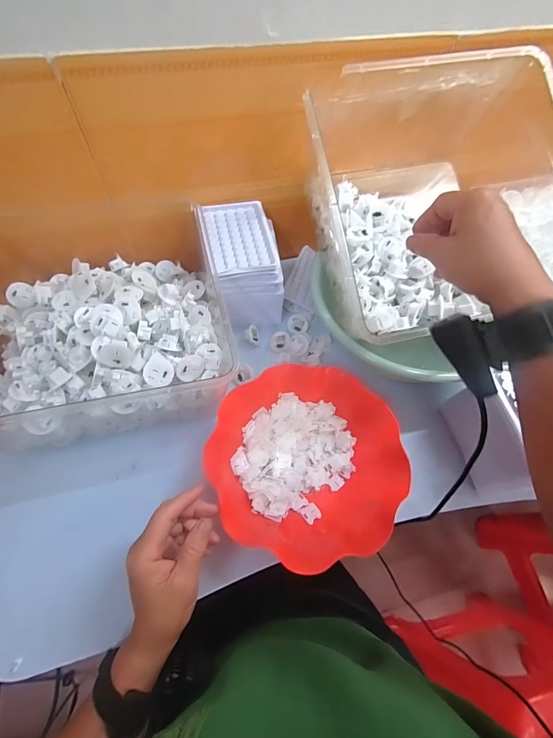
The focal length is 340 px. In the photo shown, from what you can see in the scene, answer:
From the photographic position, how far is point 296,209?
0.523 meters

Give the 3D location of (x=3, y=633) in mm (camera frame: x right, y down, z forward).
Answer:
(-266, 257, 327)

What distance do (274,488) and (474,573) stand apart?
0.966m

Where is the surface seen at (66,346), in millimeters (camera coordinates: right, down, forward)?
(-237, -26, 380)

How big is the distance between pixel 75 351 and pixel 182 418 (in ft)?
0.494

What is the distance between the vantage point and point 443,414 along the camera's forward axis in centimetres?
46.9

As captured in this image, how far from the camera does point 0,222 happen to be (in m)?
0.458

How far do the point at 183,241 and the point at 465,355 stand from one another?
43.9cm

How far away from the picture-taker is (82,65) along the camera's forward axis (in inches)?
13.36

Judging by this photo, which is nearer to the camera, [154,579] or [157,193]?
[154,579]

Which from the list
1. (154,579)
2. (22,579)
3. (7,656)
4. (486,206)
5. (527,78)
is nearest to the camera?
(486,206)

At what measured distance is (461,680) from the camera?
75.7 centimetres

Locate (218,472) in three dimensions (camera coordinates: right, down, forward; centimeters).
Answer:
(-6.6, 11.8, 38.3)

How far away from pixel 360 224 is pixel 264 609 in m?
0.545

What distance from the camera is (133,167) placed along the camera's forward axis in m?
0.435

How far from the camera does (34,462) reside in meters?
0.389

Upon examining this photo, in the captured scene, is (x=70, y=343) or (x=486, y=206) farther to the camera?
(x=70, y=343)

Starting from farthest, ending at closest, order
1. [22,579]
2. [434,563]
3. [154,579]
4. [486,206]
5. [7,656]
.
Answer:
[434,563] → [22,579] → [7,656] → [154,579] → [486,206]

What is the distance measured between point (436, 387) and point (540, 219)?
337 mm

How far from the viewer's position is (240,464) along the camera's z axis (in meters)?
0.401

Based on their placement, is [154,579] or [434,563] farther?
[434,563]

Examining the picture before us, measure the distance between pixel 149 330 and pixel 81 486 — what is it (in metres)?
0.201

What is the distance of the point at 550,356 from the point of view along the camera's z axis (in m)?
0.228
